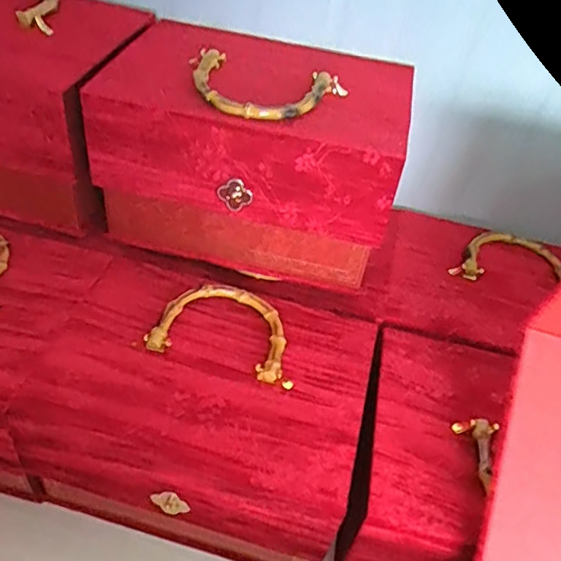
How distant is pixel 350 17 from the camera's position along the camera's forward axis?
2.095 feet

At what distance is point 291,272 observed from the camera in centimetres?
61.4

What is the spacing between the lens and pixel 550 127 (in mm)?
663

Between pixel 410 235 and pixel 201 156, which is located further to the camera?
pixel 410 235

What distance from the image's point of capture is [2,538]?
21.83 inches

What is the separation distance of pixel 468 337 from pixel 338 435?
20.9 cm

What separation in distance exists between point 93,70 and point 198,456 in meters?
0.38

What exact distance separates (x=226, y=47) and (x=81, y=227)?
25.6 centimetres

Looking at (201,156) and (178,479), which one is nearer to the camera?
(178,479)

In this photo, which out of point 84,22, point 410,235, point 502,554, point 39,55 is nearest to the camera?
point 502,554

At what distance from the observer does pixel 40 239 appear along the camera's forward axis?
2.057 ft

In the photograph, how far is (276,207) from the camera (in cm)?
55.8

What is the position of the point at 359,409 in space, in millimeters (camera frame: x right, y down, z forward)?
(74, 121, 524)

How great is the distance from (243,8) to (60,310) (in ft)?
1.74

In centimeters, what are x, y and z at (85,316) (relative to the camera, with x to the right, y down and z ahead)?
(-19.3, 3.6, 55.5)

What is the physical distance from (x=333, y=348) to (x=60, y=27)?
445mm

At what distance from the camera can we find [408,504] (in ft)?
1.50

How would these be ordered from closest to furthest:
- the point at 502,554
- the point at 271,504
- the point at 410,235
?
the point at 502,554 < the point at 271,504 < the point at 410,235

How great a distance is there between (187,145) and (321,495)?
0.34 metres

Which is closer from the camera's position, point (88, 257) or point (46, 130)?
point (46, 130)

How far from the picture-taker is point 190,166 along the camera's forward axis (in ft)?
1.78

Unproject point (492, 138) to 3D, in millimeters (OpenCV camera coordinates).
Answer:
(255, -171, 671)

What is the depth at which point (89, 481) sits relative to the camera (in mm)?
527
